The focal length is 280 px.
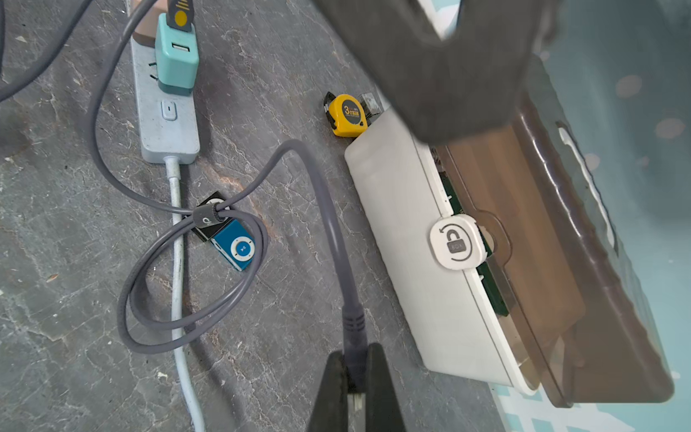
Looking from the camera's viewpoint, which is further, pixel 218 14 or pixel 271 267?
pixel 218 14

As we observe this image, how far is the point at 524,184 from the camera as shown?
24.0cm

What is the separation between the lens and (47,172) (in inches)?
8.44

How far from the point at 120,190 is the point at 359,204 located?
261 millimetres

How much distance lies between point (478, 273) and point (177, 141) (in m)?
0.304

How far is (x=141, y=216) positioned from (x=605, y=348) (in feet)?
1.315

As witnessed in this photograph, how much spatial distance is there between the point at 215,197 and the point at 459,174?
0.780 ft

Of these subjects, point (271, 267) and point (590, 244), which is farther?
point (271, 267)

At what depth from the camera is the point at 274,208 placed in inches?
12.47

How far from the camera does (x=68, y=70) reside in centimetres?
23.9

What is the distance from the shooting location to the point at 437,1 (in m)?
0.436

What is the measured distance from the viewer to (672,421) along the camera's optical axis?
1.115ft

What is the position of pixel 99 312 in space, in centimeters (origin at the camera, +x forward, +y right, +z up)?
(21.0, -18.2, -6.7)

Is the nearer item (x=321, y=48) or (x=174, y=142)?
(x=174, y=142)

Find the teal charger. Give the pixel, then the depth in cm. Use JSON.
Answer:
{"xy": [176, 59], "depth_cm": 22.5}

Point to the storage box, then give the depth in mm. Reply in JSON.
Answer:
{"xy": [409, 232], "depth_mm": 330}

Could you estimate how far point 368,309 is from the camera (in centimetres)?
35.5

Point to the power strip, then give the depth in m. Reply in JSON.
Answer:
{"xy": [167, 127], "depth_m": 0.246}

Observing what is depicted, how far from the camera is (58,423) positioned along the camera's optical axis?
0.607ft

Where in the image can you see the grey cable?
[326, 215]

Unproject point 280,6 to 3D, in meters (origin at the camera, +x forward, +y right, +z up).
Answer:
(0.411, -0.095, 0.286)

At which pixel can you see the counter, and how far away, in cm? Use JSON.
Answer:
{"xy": [41, 318], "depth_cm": 19.3}
